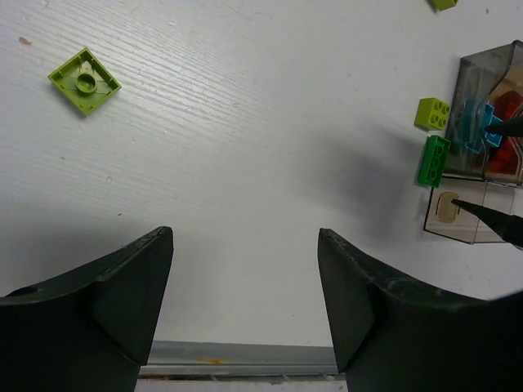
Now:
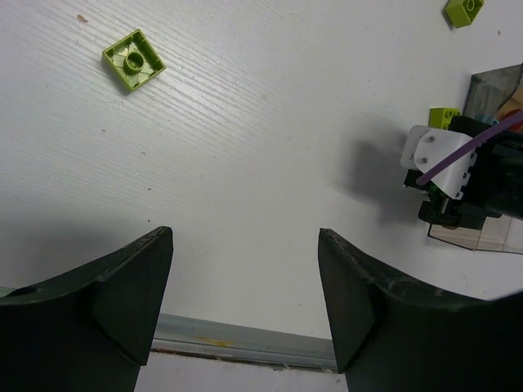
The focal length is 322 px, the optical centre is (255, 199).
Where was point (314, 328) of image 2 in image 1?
[311, 337]
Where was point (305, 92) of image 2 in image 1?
[280, 95]
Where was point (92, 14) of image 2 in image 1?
[36, 35]
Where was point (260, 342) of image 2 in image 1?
[255, 357]
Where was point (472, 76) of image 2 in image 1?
[461, 59]
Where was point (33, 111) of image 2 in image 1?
out of view
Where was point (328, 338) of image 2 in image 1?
[327, 343]
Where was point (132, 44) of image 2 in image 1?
[85, 63]
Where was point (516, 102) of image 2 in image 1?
[509, 83]
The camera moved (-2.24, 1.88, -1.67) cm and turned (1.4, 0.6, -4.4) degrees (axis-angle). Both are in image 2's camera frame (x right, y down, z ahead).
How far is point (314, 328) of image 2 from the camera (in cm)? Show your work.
Same point in image 1: (311, 337)
Lens distortion: small
Corrected for the turn = (311, 337) rotated by (-1.4, -0.6, 4.4) degrees = (297, 350)
Parallax in y = 350 − 328 = 22 px
Pixels from centre = 350 − 199 = 151 px
Depth = (focal length × move down − pixels from centre × move ahead) ÷ parallax = (322 × 1.88 − 151 × (-1.67)) ÷ 22 = (605.36 − (-252.17)) ÷ 22 = 857.53 ÷ 22 = 39.0 cm
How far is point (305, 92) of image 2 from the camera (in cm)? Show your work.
Same point in image 1: (280, 95)
Lens distortion: small
Corrected for the turn = (280, 95) rotated by (-1.4, -0.6, 4.4) degrees = (284, 106)
Parallax in x = 284 − 305 = -21 px
Pixels from centre = 284 − 255 = 29 px
Depth = (focal length × move right − pixels from centre × move ahead) ÷ parallax = (322 × (-2.24) − 29 × (-1.67)) ÷ (-21) = (-721.28 − (-48.43)) ÷ (-21) = -672.85 ÷ (-21) = 32.0 cm
